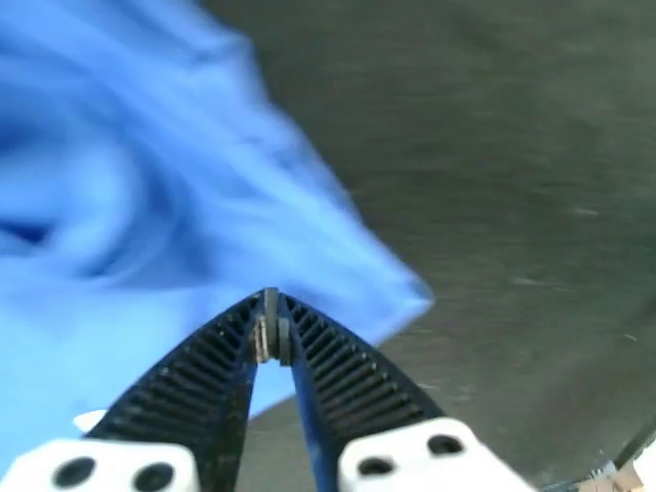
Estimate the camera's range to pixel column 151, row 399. 87mm
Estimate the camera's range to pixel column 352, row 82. 120mm
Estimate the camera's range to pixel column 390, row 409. 89mm
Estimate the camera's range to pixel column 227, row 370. 98mm
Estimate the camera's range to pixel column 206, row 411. 86mm
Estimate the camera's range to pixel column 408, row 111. 125mm
